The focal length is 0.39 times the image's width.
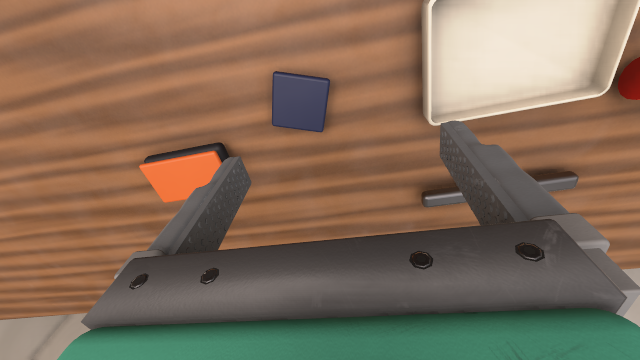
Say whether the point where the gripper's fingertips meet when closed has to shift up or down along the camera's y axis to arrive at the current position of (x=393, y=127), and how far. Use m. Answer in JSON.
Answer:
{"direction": "up", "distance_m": 0.038}

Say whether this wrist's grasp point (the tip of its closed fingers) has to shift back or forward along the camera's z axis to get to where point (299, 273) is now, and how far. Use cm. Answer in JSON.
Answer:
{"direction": "back", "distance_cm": 9.1}

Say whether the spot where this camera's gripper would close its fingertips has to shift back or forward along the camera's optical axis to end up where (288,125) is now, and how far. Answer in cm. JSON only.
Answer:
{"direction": "forward", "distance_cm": 11.0}

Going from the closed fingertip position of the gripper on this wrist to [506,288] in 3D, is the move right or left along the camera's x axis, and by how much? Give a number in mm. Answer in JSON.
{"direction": "right", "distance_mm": 24}

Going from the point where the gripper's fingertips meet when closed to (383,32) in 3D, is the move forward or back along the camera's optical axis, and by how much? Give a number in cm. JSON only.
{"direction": "forward", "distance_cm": 6.7}

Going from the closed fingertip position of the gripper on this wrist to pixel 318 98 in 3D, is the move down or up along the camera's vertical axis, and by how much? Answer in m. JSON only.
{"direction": "up", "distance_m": 0.061}

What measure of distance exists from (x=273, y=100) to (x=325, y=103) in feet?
0.160

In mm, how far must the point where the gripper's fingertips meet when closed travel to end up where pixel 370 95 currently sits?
122

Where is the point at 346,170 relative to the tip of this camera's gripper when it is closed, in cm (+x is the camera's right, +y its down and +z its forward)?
(2.0, 0.3, 14.5)

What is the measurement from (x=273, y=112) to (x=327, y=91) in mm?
55

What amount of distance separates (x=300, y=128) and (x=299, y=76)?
4.9cm

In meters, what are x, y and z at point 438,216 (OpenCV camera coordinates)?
(0.145, 0.045, 0.326)

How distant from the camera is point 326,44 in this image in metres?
0.226

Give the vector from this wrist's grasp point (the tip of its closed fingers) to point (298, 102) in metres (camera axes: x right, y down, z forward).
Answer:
(-0.029, -0.058, 0.096)

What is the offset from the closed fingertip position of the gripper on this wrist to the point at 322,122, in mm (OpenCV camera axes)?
(-7, -42, 106)

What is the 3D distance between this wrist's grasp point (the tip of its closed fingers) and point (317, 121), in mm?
114

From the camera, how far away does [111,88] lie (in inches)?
10.18

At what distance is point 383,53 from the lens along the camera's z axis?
0.228m

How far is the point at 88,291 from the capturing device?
1.535 feet

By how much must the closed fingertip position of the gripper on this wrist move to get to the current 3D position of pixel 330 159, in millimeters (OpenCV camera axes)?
(2, -8, 138)
